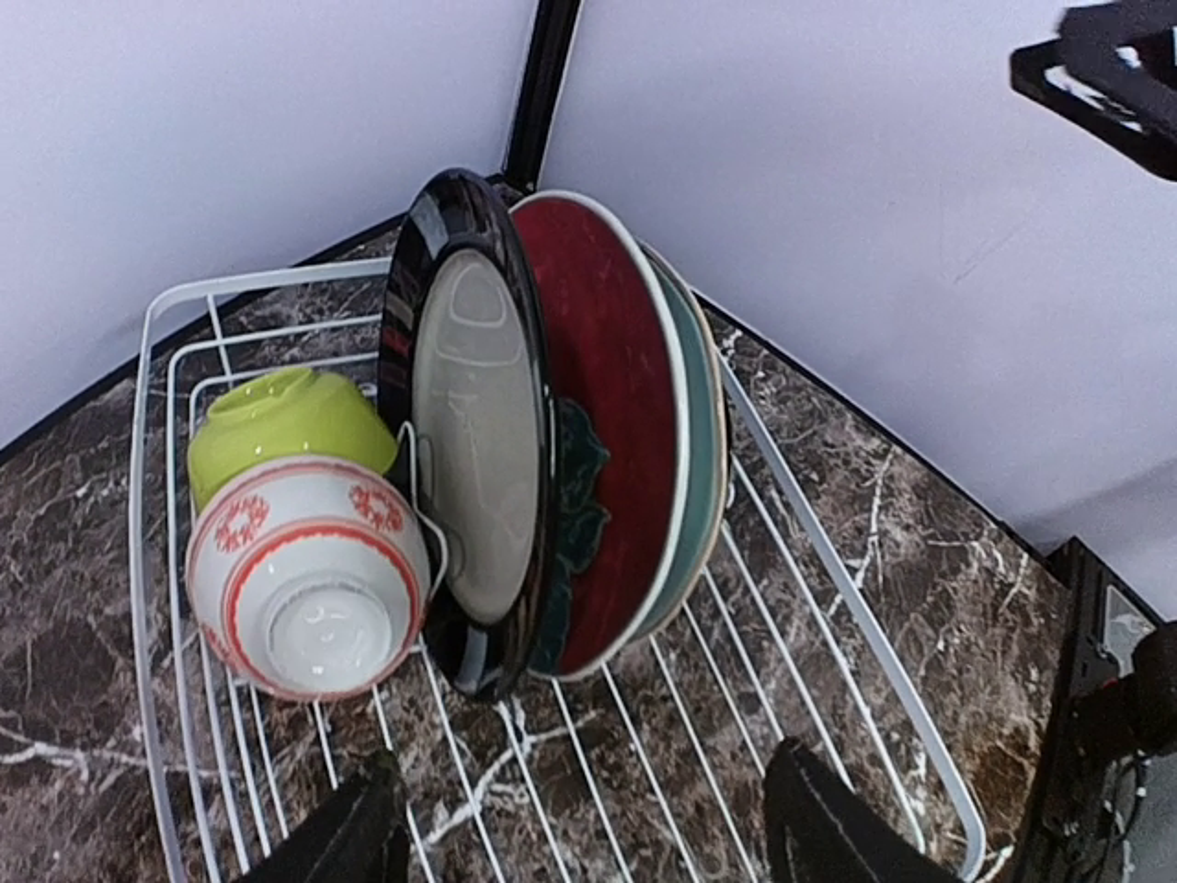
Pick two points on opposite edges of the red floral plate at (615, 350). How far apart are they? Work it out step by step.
Real span ≈ 16.1 cm
Edge pixels: (589, 199), (631, 634)
Apparent span = √((631 − 589)² + (634 − 199)²) = 437 px
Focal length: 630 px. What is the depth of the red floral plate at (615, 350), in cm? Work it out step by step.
Distance = focal length × real span ÷ apparent span = 630 × 16.1 ÷ 437 = 23.2 cm
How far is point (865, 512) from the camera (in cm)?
45.5
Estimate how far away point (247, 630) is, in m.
0.211
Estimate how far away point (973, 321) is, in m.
0.475
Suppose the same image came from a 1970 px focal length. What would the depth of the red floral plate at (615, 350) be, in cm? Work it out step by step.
Distance = focal length × real span ÷ apparent span = 1970 × 16.1 ÷ 437 = 72.6 cm
